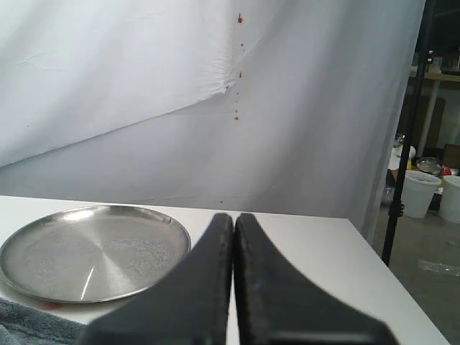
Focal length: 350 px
Operator: Are the gripper fingertips closer than 22 centimeters to the towel near 24,325? Reply YES or NO.
Robot: NO
